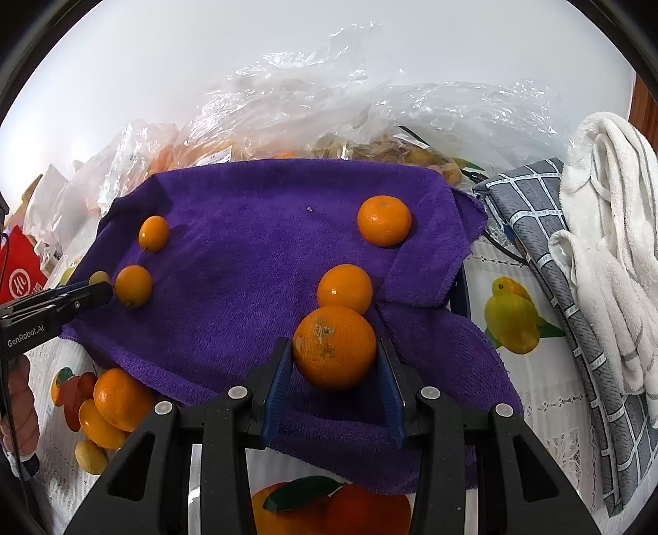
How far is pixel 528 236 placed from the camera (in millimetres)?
150

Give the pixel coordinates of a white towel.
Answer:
(609, 230)

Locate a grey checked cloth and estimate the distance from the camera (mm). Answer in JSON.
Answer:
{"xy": [547, 263], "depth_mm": 134}

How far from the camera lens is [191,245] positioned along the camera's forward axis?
0.653 ft

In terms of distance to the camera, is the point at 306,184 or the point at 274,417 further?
the point at 306,184

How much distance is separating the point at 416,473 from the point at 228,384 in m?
0.107

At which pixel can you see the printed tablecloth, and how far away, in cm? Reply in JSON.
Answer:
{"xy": [530, 395], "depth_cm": 10.9}

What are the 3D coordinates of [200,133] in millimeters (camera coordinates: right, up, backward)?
(-159, 174, -234)

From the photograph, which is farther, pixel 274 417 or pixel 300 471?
pixel 300 471

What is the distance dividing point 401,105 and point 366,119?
0.144ft

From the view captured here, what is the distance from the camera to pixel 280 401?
0.276 ft

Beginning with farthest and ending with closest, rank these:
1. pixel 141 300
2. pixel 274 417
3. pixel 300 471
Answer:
pixel 141 300 > pixel 300 471 > pixel 274 417

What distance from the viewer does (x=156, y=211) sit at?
0.772 feet

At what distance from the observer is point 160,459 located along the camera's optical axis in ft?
0.136

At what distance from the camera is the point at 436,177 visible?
0.614 feet

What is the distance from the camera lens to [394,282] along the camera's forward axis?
155 millimetres

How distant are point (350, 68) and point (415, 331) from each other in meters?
0.246

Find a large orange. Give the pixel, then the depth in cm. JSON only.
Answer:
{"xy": [334, 347], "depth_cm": 10.2}

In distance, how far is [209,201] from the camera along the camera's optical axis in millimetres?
238

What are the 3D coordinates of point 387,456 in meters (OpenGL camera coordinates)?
(0.021, -0.068, -0.079)

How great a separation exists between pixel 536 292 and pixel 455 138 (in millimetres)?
169
